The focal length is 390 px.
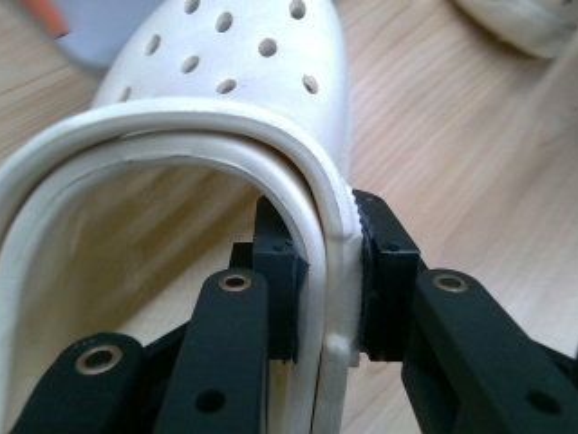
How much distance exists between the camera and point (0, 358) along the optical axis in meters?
0.09

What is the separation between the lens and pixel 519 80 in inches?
10.67

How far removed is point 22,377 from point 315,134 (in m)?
0.09

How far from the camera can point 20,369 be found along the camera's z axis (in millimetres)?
91

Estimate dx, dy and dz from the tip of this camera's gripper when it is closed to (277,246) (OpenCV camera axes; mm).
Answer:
(-9, 4, -29)

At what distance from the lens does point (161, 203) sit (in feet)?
0.60

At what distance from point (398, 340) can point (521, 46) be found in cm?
25.5

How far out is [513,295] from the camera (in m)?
0.21

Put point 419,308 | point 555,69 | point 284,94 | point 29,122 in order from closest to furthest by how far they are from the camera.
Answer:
point 419,308
point 284,94
point 29,122
point 555,69

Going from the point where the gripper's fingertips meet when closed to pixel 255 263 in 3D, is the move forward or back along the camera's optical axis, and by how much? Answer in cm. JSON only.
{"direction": "back", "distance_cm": 3.1}

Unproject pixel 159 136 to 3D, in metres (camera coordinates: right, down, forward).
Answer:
(-0.027, -0.017, 0.082)

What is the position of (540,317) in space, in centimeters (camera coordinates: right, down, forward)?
(13.5, 5.4, 21.2)

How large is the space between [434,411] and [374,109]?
0.19 meters

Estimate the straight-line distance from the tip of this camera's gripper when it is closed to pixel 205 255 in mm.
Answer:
84

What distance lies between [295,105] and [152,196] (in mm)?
105

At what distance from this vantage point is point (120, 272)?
0.17m

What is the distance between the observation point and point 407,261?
81 millimetres

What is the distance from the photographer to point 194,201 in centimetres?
18.7

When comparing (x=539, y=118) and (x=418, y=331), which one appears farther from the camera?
(x=539, y=118)

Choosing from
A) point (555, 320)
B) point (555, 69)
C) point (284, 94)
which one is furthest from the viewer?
point (555, 69)

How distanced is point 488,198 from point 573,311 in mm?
76

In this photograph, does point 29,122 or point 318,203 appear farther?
point 29,122

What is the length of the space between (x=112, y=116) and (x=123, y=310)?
4.38 inches

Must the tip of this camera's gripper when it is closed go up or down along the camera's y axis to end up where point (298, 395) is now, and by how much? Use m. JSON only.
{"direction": "down", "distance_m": 0.037}

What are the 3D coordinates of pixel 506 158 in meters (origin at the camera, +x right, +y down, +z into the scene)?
(0.134, -0.036, 0.245)

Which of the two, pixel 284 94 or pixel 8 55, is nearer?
pixel 284 94

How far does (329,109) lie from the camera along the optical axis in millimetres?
110
